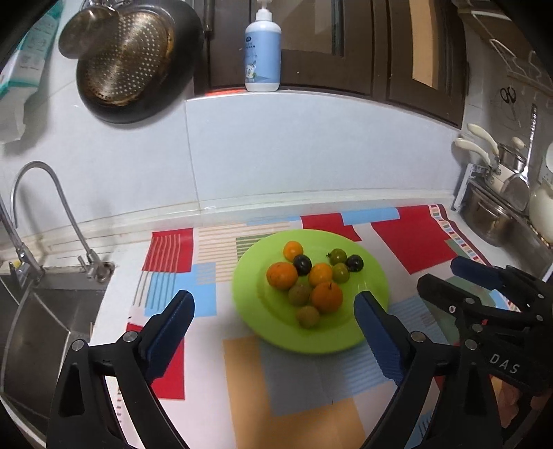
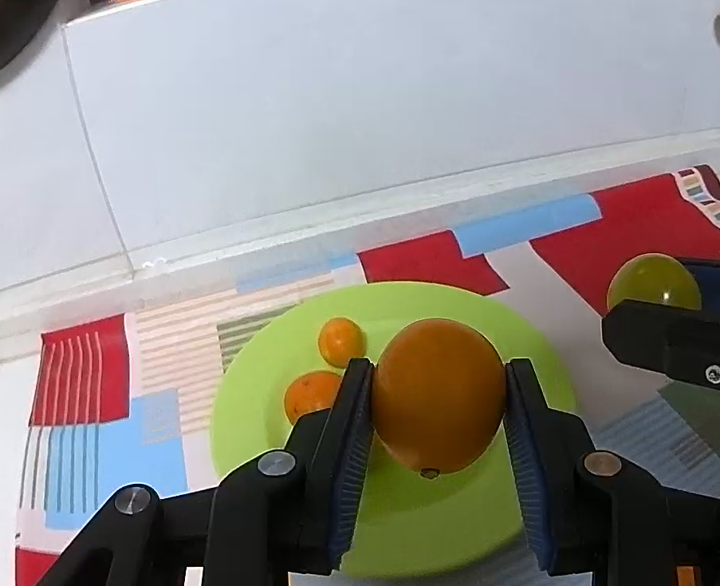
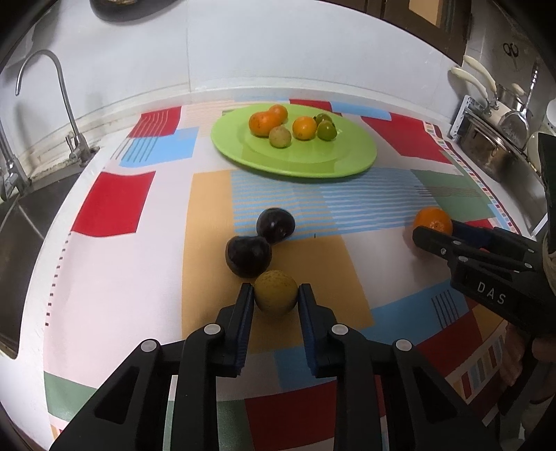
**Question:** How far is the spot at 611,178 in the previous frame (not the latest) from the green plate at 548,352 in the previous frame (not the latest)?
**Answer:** 25.9 centimetres

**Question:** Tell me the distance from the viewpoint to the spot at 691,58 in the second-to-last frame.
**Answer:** 40.2 centimetres

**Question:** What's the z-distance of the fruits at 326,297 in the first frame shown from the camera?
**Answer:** 24.1 centimetres

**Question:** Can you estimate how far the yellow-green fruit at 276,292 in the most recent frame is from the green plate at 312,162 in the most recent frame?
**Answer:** 17.1 centimetres

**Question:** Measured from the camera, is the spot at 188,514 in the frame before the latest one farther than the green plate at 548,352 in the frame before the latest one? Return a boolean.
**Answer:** False

